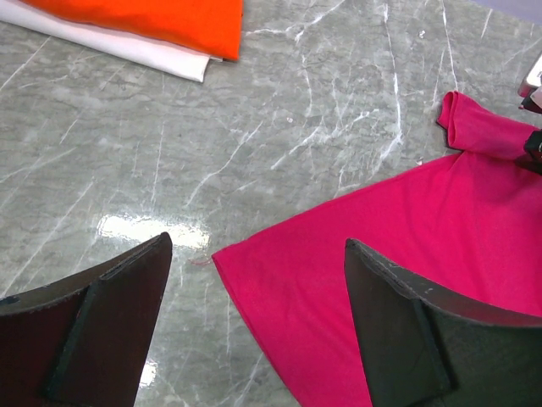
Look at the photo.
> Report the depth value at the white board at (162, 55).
Around 0.358 m.
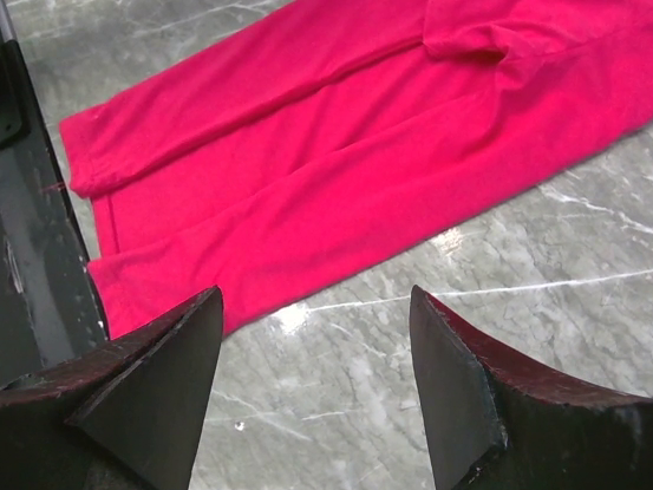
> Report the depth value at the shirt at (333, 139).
Around 0.365 m.
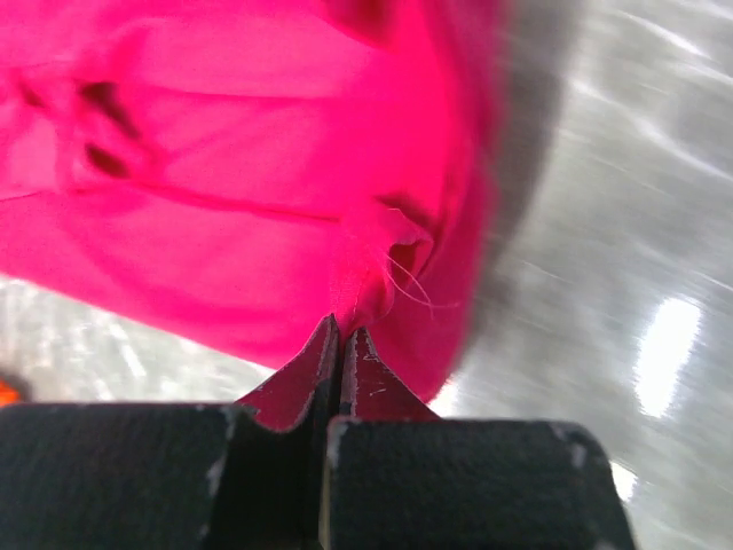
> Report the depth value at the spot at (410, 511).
Around 0.029 m.
